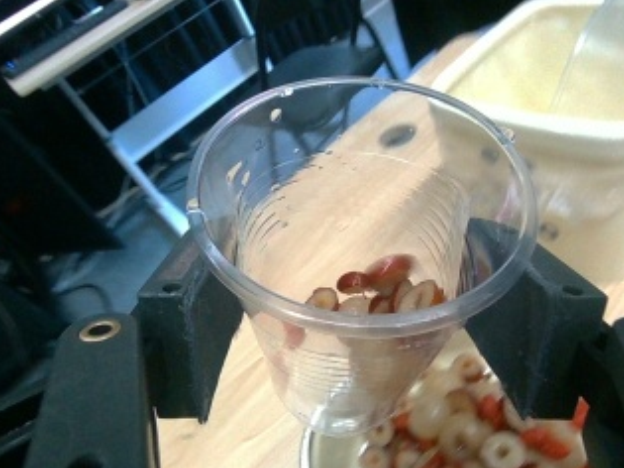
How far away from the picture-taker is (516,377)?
8.4cm

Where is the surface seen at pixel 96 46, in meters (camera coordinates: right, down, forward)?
(-0.642, -0.557, 1.272)

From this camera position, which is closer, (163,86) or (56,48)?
(56,48)

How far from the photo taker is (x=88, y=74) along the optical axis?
172.2 centimetres

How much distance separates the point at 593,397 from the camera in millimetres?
71

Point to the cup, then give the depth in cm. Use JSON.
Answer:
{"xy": [357, 197], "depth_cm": 13.1}

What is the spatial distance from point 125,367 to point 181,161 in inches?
89.31

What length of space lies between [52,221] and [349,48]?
1263mm

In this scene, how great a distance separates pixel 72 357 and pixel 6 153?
1674mm

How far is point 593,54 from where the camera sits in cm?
34.6

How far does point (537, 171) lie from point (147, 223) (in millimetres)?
1893

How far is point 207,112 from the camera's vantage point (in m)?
2.25

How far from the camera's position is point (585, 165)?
25.1 centimetres

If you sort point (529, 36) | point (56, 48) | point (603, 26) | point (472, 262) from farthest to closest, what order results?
1. point (56, 48)
2. point (529, 36)
3. point (603, 26)
4. point (472, 262)

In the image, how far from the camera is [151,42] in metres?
1.86

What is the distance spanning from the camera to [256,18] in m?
0.90

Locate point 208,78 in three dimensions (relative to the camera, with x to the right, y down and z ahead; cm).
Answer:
(-45.9, -69.2, 191.2)

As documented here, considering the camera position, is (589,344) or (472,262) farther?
(472,262)
